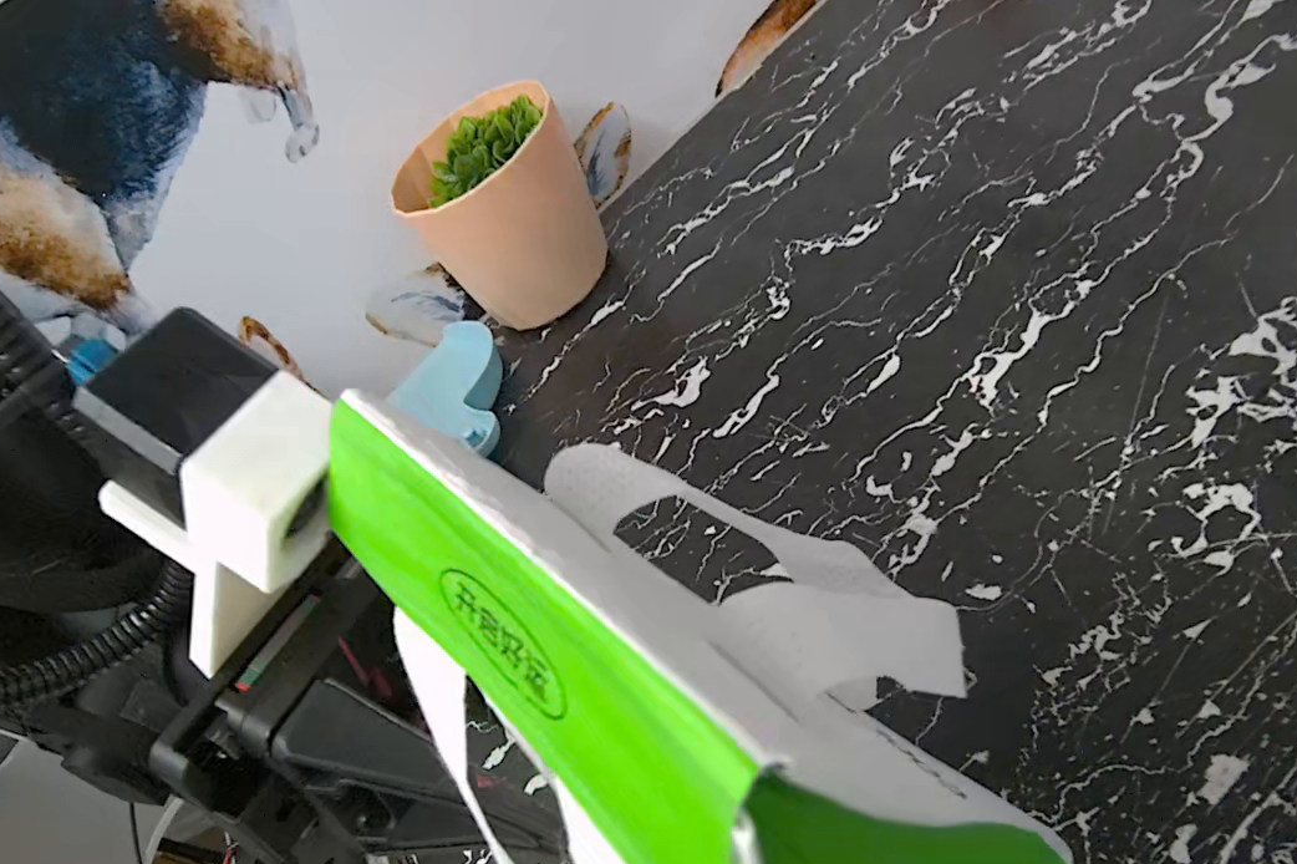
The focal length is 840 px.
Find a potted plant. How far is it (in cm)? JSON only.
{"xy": [493, 187], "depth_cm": 55.3}
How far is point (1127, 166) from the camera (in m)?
0.476
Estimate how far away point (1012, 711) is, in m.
0.346
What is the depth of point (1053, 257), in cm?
46.3
